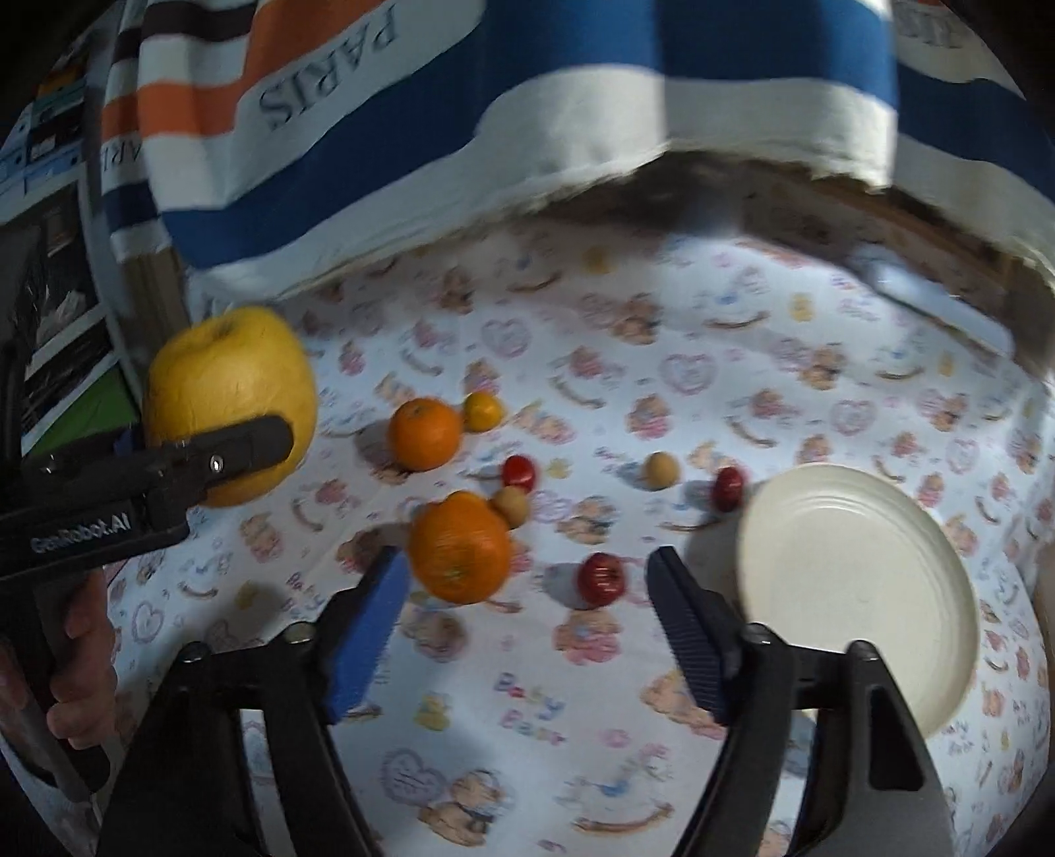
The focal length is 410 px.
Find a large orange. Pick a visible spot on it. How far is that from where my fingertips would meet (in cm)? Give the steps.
Where the fingertips would meet: at (530, 556), depth ≈ 12.9 cm
Large orange: at (459, 548), depth ≈ 16.9 cm
Ahead = object depth - fingertip depth = 16.9 - 12.9 = 4.0 cm
Right of the fingertips ≈ -3.0 cm
Down from the fingertips ≈ 0.8 cm
Straight-line distance = √(ahead² + right² + down²) = √(4.0² + (-3.0)² + 0.8²) = 5.1 cm
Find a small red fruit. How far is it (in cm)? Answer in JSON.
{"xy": [601, 579], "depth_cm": 18.0}
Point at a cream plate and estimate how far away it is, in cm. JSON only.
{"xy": [858, 579], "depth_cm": 17.3}
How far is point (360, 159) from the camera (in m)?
0.188
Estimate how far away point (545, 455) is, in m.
0.276
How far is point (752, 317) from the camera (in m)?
0.214
